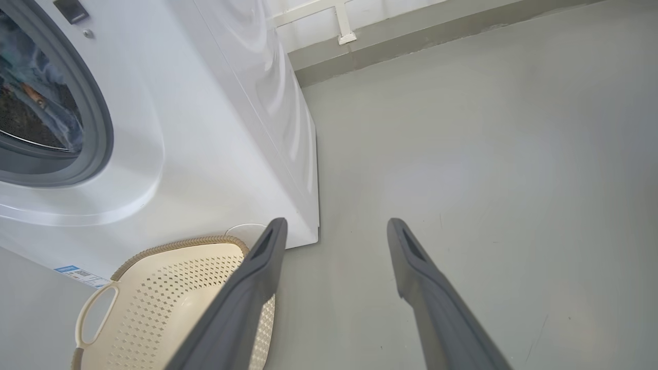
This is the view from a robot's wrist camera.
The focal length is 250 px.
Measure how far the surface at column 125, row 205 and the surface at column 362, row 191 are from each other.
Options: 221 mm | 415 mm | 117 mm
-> 415 mm
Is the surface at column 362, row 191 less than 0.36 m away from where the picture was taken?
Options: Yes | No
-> No
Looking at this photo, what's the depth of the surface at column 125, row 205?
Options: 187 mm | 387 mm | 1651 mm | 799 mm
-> 387 mm
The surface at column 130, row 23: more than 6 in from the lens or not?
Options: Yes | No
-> Yes
